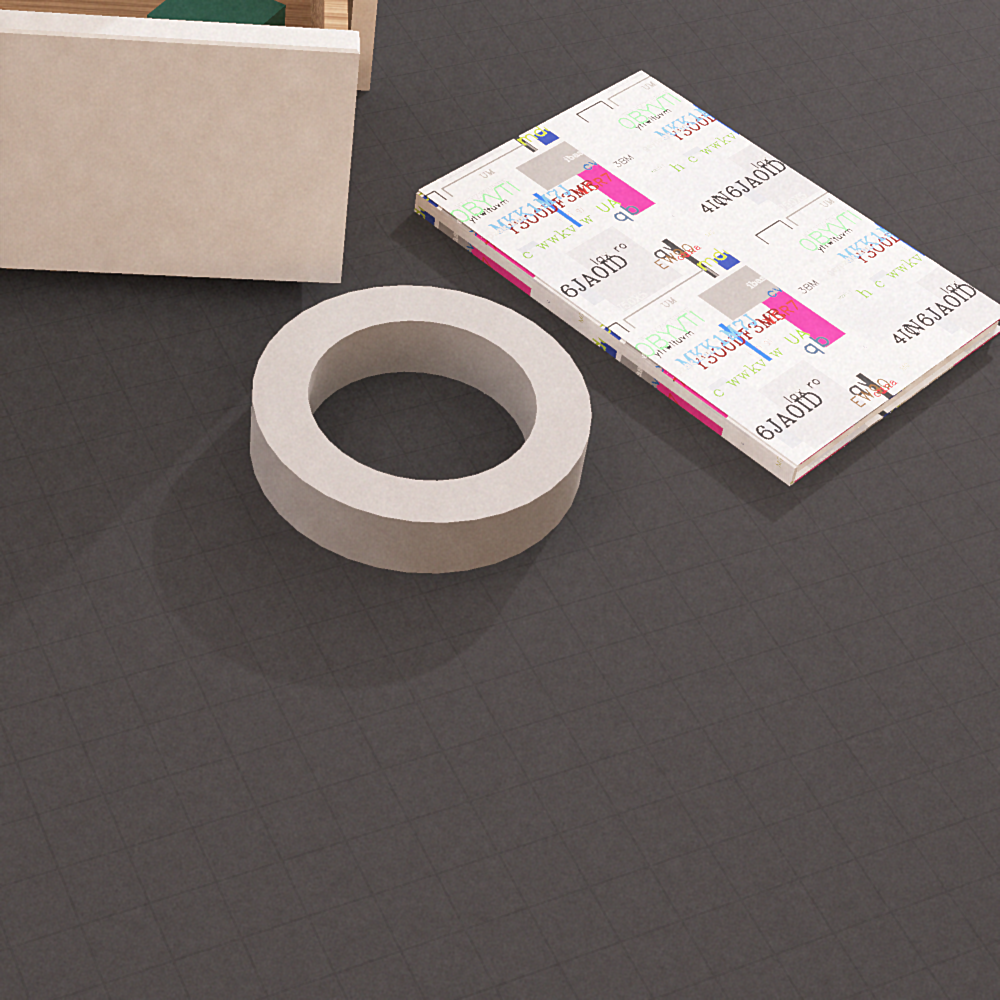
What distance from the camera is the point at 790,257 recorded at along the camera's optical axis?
836 mm

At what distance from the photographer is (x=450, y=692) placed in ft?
2.256

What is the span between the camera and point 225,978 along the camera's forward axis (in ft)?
2.001

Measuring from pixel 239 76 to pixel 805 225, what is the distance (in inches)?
9.34

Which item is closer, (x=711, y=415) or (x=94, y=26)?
(x=94, y=26)

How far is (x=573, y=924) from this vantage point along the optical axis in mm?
635

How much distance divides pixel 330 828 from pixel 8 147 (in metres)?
0.259

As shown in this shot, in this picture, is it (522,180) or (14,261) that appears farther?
(522,180)

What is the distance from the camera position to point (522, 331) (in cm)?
76.9

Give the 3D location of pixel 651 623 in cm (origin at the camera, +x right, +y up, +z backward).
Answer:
(4.8, -3.9, -71.6)

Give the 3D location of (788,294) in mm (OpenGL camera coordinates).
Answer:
(106, 75, -822)

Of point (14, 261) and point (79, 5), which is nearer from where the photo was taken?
point (14, 261)

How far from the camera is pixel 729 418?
2.538 ft

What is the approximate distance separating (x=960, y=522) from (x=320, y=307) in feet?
0.755

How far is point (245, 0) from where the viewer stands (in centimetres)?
84.2

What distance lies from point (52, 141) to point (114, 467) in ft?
0.362

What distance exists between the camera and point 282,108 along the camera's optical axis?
0.739 meters
